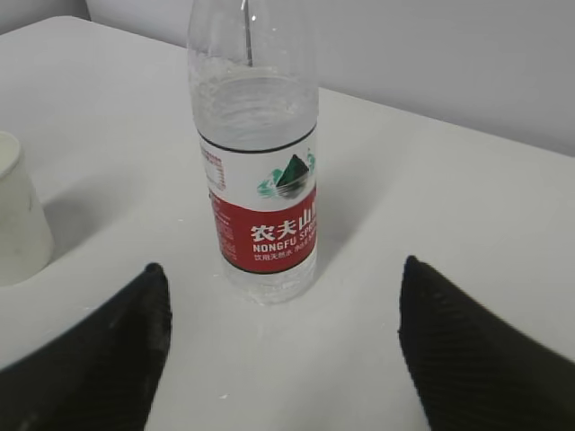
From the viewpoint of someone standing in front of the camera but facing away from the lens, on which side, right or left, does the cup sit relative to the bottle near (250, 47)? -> Left
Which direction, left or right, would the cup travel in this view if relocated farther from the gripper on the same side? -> Left
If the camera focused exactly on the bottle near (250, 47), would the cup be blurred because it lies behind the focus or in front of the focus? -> Behind the focus
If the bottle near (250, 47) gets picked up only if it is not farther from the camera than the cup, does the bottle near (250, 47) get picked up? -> Yes
